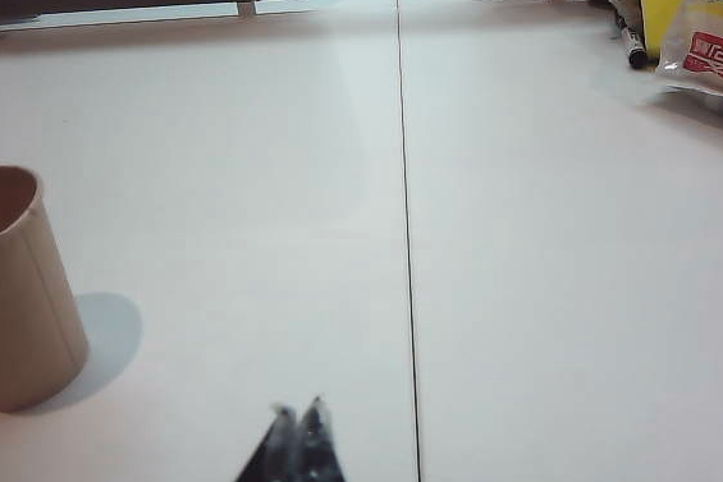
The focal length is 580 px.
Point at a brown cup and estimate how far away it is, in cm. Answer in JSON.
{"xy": [3, 288], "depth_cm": 23.2}
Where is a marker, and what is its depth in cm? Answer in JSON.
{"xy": [631, 42], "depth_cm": 56.7}
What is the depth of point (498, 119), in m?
0.476
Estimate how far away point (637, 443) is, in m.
0.231
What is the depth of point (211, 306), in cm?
31.6
